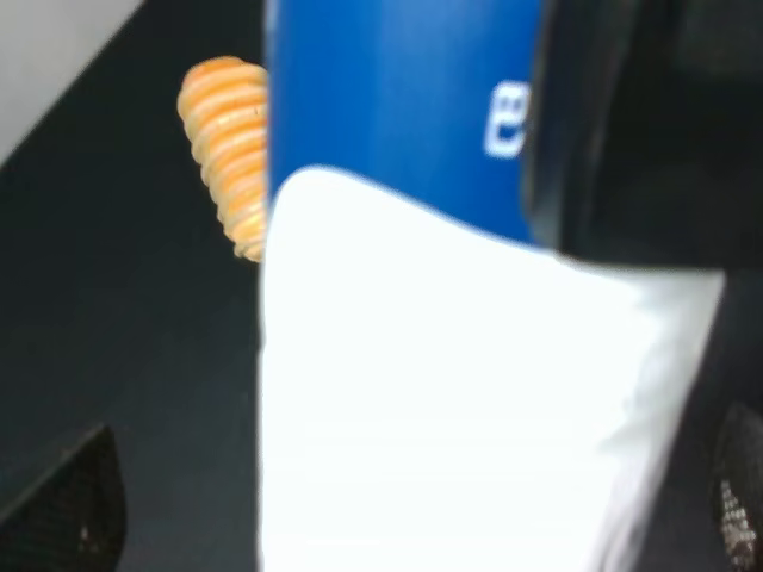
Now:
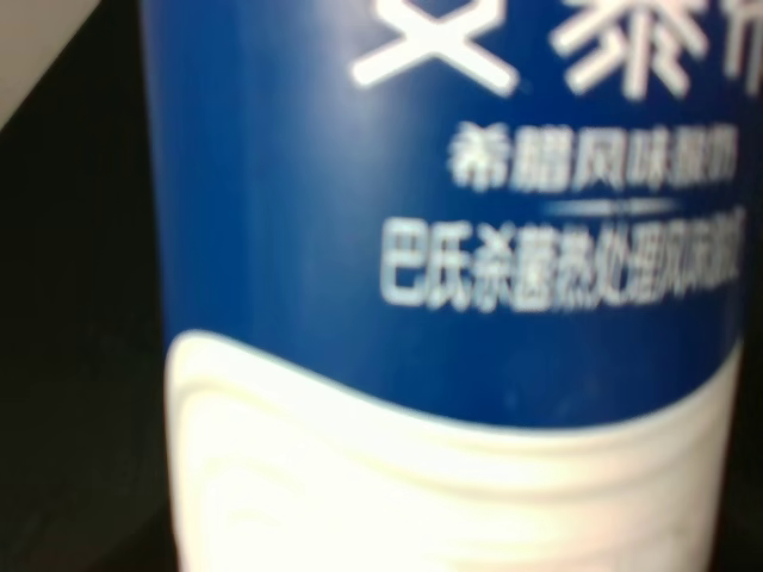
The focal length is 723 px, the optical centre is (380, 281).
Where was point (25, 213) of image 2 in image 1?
[49, 195]
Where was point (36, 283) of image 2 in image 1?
[56, 252]
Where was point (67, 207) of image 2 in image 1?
[86, 191]
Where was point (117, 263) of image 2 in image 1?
[127, 238]
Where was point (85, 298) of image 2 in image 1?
[98, 266]
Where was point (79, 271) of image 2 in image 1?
[94, 243]
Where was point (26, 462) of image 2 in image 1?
[41, 400]
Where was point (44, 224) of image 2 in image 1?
[66, 204]
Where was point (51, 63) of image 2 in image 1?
[78, 71]
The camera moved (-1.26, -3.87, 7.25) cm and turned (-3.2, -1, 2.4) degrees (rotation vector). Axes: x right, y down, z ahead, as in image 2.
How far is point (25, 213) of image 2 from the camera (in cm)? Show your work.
In image 1: (49, 195)
Lens distortion: small
Corrected for the turn = (49, 195) rotated by (3.2, 1, -2.4) degrees = (58, 168)
Disparity in y = 168 - 213 = -45 px
Pixels from centre = 168 - 281 = -113 px
Depth = (focal length * move down - pixels from centre * move ahead) / disparity = (723 * (-3.87) - (-113) * 7.25) / (-45) = (-2798.01 - (-819.25)) / (-45) = -1978.76 / (-45) = 44.0 cm
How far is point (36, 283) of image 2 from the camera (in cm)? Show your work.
In image 1: (56, 252)
Lens distortion: small
Corrected for the turn = (56, 252) rotated by (3.2, 1, -2.4) degrees = (68, 225)
Disparity in y = 225 - 283 = -58 px
Pixels from centre = 225 - 281 = -56 px
Depth = (focal length * move down - pixels from centre * move ahead) / disparity = (723 * (-3.87) - (-56) * 7.25) / (-58) = (-2798.01 - (-406)) / (-58) = -2392.01 / (-58) = 41.2 cm
